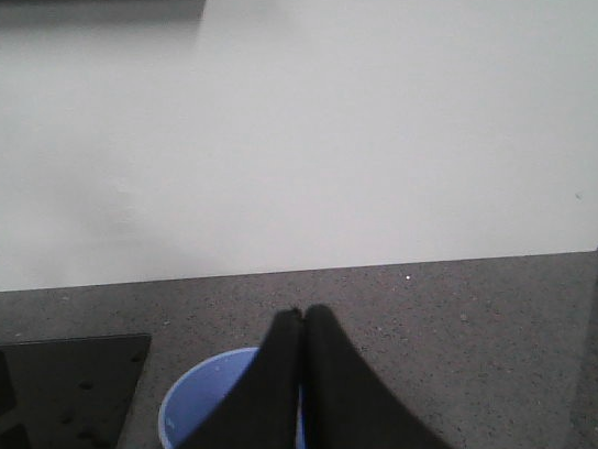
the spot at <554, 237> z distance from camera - 62.4 cm
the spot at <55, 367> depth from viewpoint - 45.9 cm
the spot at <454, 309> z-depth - 51.1 cm
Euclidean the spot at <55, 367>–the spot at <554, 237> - 53.5 cm
